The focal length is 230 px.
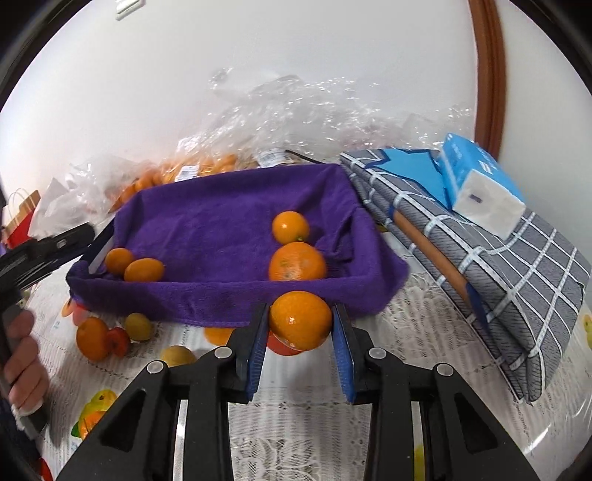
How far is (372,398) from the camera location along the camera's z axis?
6.3 centimetres

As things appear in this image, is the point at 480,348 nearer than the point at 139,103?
Yes

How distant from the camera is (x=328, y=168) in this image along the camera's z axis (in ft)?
0.913

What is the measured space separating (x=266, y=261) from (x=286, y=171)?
0.483 feet

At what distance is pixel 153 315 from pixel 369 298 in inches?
6.73

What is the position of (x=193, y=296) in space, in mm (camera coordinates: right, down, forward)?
(-74, 31, 144)

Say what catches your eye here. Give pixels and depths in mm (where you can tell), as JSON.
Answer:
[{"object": "red fruit", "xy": [118, 340], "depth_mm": 128}, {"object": "purple towel", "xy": [221, 221], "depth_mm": 261}, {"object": "folded checked cloth", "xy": [499, 266]}, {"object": "tissue pack", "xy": [477, 184], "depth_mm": 169}]

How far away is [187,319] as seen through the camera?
0.156 meters

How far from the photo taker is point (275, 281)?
14.2cm

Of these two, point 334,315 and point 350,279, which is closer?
point 334,315

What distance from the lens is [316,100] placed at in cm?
35.5

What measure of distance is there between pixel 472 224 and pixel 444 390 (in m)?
0.214

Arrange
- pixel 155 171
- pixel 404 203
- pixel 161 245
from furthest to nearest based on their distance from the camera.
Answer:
1. pixel 155 171
2. pixel 161 245
3. pixel 404 203

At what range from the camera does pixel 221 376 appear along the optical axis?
6.5cm

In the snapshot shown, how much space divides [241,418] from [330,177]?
26.4cm

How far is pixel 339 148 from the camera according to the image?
1.134 ft

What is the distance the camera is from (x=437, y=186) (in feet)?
0.786

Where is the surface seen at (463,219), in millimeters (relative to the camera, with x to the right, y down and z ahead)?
(175, -36, 199)
